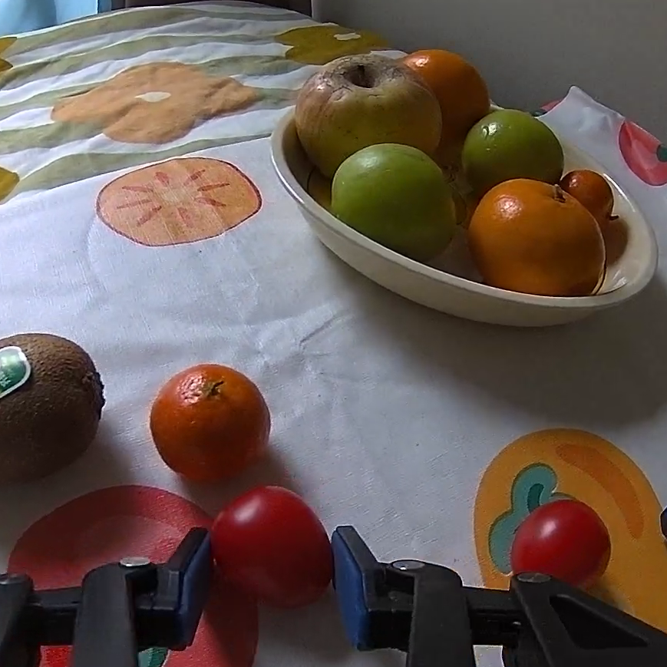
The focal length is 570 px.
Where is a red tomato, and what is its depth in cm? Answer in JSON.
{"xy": [268, 543], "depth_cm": 14.0}
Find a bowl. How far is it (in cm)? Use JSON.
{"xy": [447, 283], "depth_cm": 19.5}
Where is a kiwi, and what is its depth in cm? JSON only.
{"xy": [21, 436], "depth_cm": 15.7}
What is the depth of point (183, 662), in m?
0.149
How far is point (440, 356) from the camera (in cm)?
22.0
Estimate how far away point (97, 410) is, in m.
0.176
